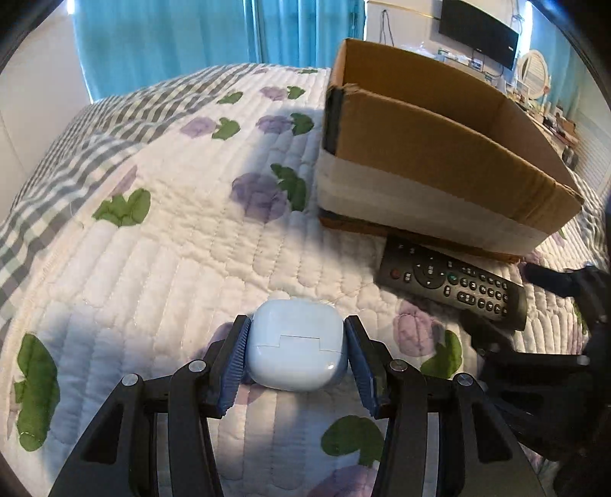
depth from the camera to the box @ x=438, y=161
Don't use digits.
Ten centimetres
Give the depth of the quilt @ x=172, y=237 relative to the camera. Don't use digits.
Thirteen centimetres
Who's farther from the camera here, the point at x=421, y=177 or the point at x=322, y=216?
The point at x=322, y=216
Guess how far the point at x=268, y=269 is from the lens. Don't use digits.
Fifteen centimetres
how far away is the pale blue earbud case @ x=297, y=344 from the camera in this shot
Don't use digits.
Ten centimetres
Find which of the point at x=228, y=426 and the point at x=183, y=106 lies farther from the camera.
The point at x=183, y=106
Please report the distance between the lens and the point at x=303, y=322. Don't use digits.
Eleven centimetres
